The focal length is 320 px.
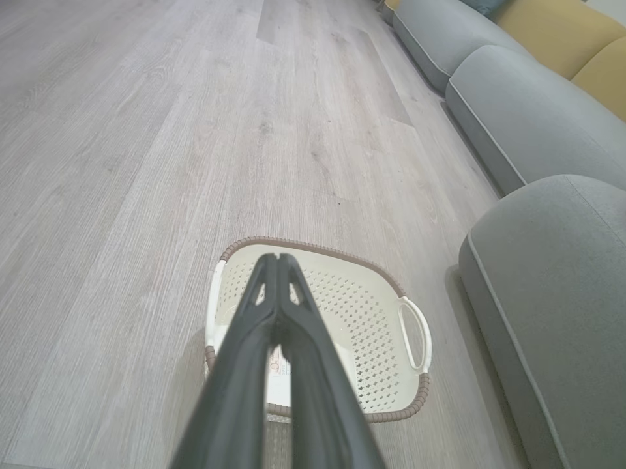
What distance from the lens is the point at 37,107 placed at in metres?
0.659

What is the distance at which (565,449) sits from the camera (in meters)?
0.498

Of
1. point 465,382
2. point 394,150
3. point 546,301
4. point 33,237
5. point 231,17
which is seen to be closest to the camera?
point 33,237

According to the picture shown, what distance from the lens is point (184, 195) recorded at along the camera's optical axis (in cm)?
67.5

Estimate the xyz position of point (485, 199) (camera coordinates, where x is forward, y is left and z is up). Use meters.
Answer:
(1.247, -0.646, 0.133)

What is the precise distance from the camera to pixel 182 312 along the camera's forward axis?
0.520 m

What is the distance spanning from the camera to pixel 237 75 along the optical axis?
1.110 m

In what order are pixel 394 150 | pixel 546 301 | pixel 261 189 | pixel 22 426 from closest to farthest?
1. pixel 22 426
2. pixel 546 301
3. pixel 261 189
4. pixel 394 150

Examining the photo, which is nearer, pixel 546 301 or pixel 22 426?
pixel 22 426

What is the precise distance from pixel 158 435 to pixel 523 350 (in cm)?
61.3

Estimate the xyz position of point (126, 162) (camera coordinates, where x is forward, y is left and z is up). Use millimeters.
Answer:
(665, 412, 160)

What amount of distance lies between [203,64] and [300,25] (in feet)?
3.289

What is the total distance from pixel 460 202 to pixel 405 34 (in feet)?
5.925

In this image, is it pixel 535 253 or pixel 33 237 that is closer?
pixel 33 237

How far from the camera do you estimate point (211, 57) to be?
3.693ft

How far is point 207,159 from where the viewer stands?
77.3 centimetres

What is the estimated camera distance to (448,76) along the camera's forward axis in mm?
1795

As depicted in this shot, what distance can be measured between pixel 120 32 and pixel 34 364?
42.86 inches

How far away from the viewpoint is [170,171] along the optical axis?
0.700 metres

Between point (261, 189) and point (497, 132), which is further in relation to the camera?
point (497, 132)

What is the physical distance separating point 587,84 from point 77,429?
7.927 ft

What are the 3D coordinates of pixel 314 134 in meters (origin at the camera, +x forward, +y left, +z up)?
(1.055, -0.003, 0.334)

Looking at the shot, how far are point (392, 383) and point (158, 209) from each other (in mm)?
527
